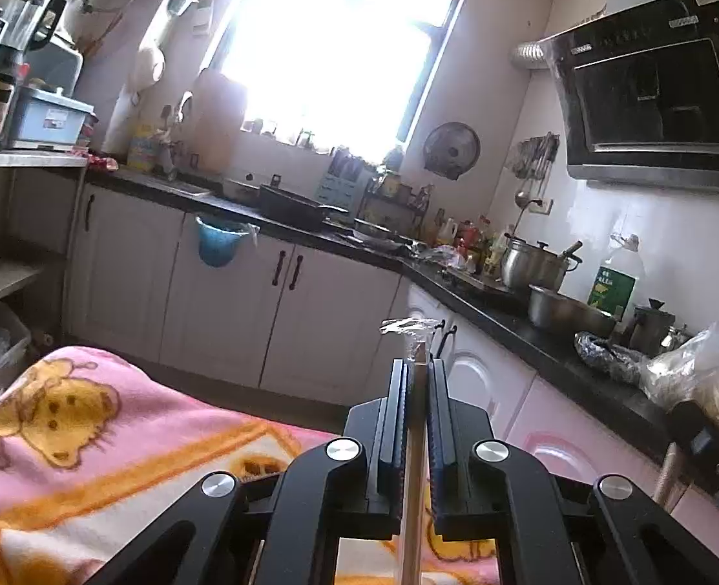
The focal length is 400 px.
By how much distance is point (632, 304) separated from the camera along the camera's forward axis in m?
0.971

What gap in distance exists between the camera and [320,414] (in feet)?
4.950

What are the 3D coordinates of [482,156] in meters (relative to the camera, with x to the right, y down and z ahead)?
(0.642, -0.729, 1.966)

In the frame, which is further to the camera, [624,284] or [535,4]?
[535,4]

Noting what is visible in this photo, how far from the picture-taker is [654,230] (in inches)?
40.28

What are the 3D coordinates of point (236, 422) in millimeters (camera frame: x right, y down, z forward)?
(-168, 173, 499)

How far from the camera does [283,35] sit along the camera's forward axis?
5.697ft

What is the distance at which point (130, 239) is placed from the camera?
1.242 m

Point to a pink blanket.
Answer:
[61, 488]

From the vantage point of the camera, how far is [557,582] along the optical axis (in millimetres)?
41

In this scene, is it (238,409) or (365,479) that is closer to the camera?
(365,479)

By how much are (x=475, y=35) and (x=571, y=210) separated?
1.194 m

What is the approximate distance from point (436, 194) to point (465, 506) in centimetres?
201.3

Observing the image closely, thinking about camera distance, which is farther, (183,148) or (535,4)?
(535,4)

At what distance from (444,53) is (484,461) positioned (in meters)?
2.224

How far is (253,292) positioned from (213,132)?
0.851m

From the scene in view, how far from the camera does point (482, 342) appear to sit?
3.015 feet

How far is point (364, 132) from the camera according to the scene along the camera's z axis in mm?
1935
